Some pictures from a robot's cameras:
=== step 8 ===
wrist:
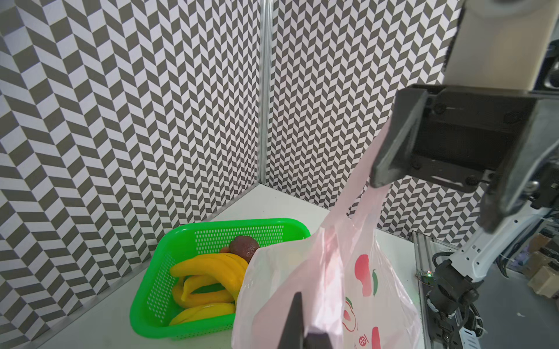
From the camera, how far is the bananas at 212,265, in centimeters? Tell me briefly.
41.3 cm from the camera.

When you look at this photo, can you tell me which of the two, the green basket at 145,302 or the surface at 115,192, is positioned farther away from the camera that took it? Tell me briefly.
The surface at 115,192, I'd say.

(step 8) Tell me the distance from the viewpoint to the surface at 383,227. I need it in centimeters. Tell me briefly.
About 84.7 cm.

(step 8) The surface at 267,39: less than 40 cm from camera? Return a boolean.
false

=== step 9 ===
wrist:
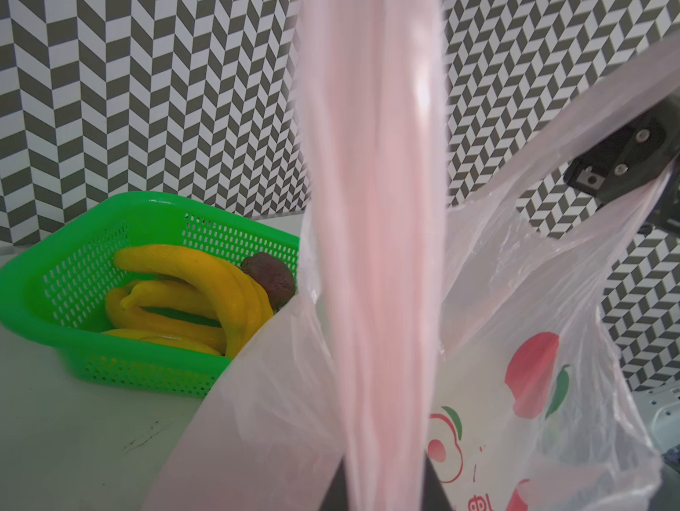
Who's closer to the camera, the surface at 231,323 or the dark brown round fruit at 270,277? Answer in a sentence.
That would be the surface at 231,323.

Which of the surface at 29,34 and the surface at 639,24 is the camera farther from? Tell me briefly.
The surface at 639,24.

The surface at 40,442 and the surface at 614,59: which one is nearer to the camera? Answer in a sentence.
It looks like the surface at 40,442 is nearer.

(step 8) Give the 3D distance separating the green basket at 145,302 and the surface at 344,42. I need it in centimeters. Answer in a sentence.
My estimate is 82.6 cm.

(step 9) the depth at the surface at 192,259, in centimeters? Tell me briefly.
34.0 cm.

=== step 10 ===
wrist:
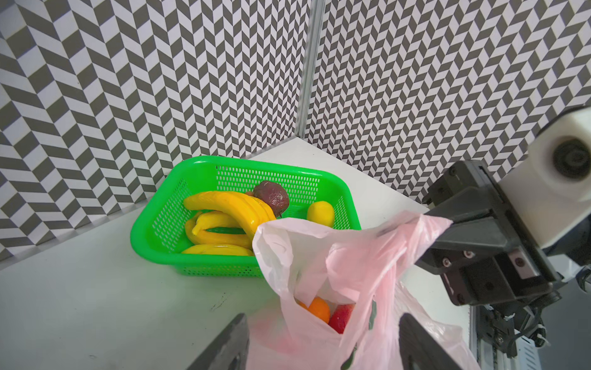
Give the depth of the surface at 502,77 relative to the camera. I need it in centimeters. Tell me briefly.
Maybe 49.5 cm.

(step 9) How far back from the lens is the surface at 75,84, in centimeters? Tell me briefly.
Around 40.5 cm.

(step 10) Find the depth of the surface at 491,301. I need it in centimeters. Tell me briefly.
13.4 cm or so.

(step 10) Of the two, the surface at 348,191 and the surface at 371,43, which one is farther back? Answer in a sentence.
I'd go with the surface at 371,43.

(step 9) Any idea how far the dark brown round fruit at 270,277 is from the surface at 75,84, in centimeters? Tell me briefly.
roughly 29.8 cm

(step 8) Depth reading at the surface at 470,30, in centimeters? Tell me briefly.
Roughly 12.5 cm.

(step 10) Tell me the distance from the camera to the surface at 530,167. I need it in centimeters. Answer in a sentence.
I'd estimate 11.9 cm.

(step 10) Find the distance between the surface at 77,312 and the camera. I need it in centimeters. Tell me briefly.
Around 33.9 cm.

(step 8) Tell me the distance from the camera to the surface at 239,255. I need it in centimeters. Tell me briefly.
50.3 cm, roughly.

